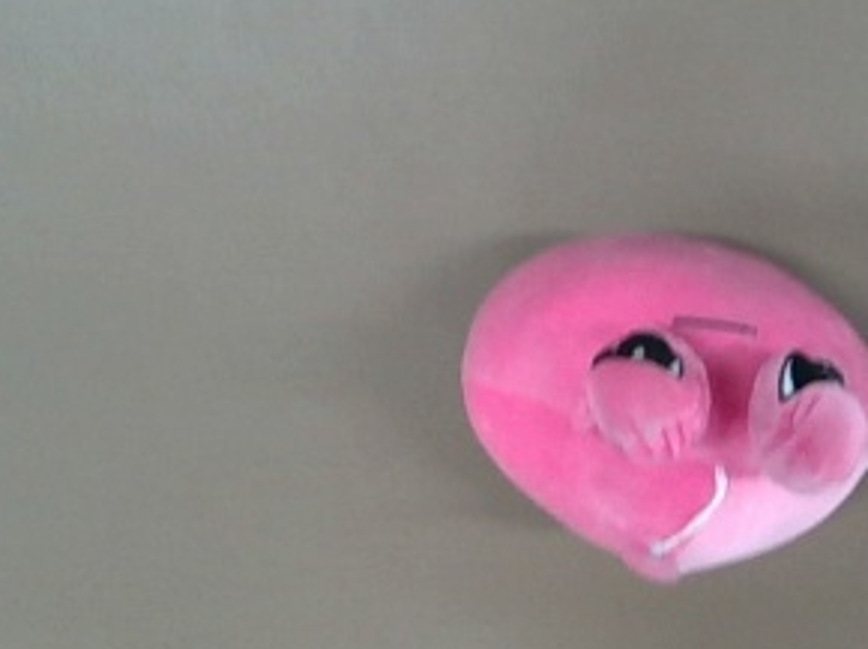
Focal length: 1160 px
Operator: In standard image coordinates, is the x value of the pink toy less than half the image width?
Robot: no
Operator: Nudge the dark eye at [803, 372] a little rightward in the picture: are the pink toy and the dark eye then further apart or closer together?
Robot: further apart
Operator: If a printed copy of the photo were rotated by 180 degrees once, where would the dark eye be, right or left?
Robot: left
